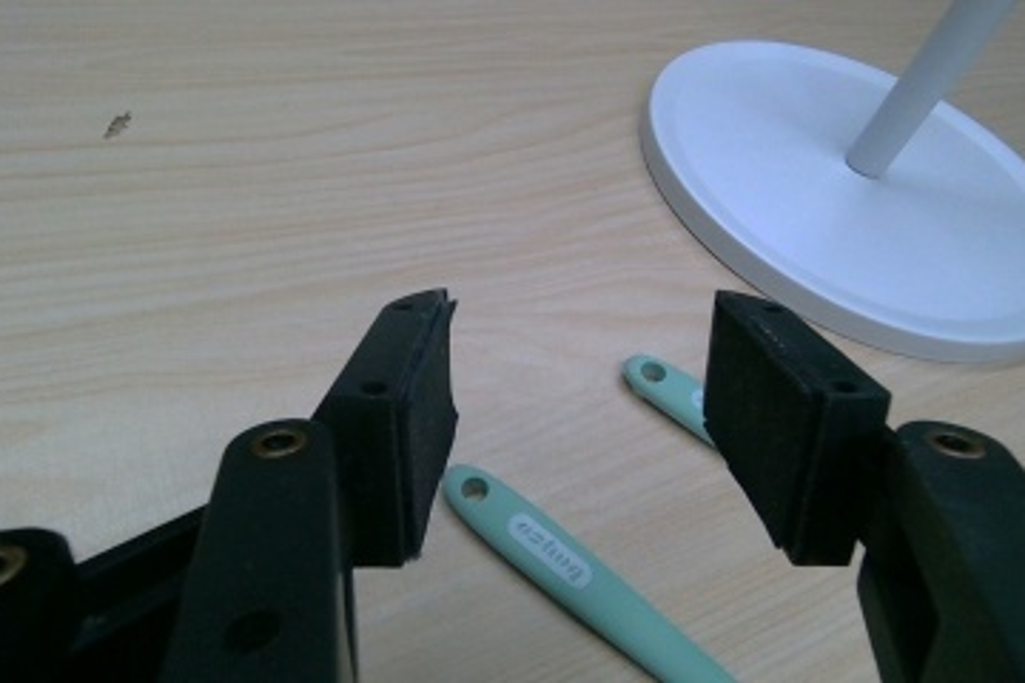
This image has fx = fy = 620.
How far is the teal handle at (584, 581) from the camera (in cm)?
15.2
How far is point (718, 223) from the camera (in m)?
0.239
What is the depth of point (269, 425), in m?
0.076
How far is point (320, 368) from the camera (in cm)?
18.2
